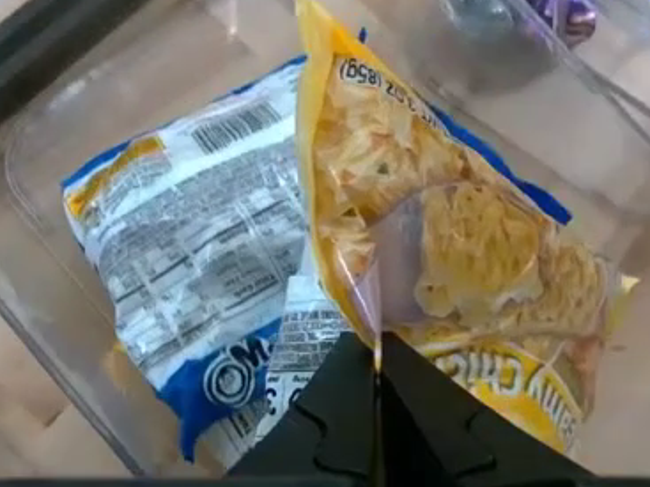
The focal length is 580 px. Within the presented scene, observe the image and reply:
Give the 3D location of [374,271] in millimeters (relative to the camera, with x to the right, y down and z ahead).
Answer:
(8, 5, 96)

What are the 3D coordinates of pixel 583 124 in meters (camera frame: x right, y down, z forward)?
(0.119, -0.055, 0.266)

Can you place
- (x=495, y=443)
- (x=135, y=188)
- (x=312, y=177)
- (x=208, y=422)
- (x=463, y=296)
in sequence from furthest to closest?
1. (x=135, y=188)
2. (x=208, y=422)
3. (x=463, y=296)
4. (x=312, y=177)
5. (x=495, y=443)

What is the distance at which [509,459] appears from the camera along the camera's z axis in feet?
0.200

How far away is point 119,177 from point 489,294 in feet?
0.408

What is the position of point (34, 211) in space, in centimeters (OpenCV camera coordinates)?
(-11.1, -1.2, 21.7)

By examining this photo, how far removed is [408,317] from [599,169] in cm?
19.3

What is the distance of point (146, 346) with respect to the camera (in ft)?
0.522

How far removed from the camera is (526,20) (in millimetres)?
266

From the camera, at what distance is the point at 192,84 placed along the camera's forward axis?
9.35 inches

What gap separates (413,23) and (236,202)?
139 millimetres

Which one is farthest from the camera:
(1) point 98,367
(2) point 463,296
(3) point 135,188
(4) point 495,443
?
(1) point 98,367

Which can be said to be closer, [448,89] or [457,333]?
[457,333]

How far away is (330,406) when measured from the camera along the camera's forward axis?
7.4 cm

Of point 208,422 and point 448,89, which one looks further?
point 448,89

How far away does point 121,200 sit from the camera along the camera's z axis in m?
0.179

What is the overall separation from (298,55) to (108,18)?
0.262 feet

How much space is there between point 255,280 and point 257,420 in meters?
0.040

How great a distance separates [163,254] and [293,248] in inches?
1.50

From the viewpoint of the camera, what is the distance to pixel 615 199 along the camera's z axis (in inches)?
10.27

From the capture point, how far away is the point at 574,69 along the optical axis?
0.889 feet

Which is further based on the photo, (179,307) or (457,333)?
(179,307)

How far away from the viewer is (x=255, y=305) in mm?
166
